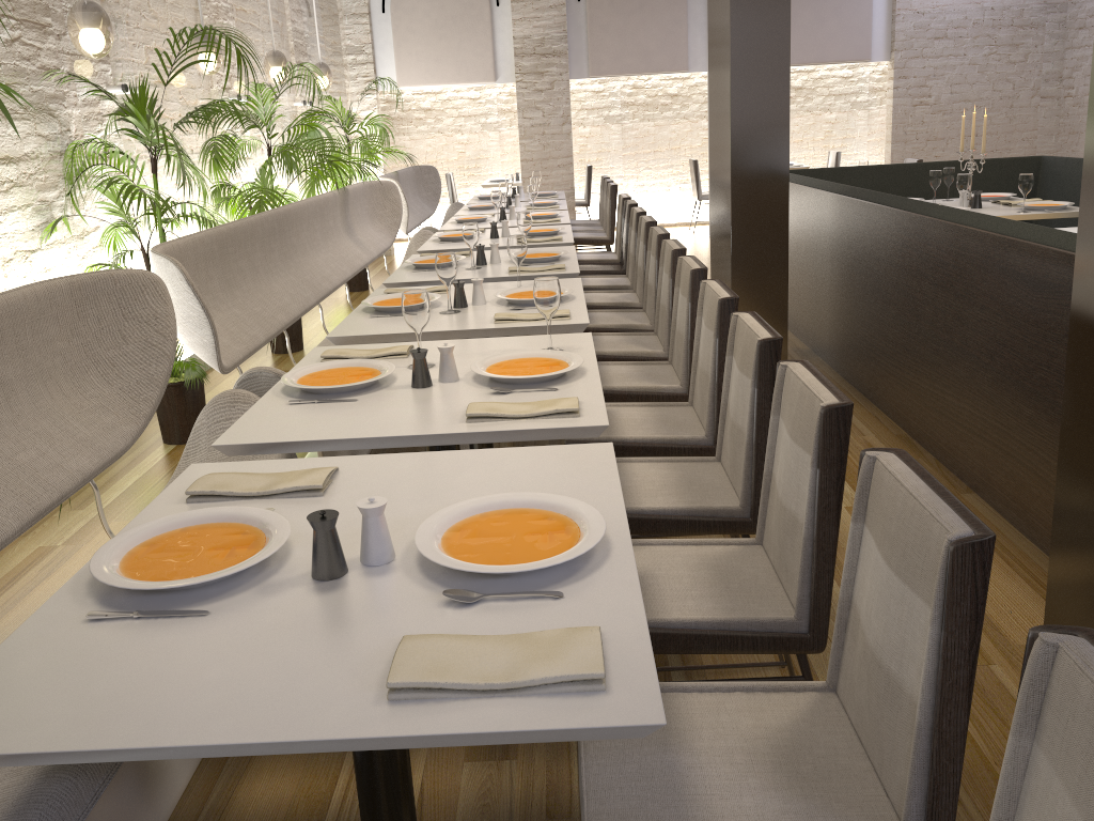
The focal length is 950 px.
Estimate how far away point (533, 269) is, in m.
4.576
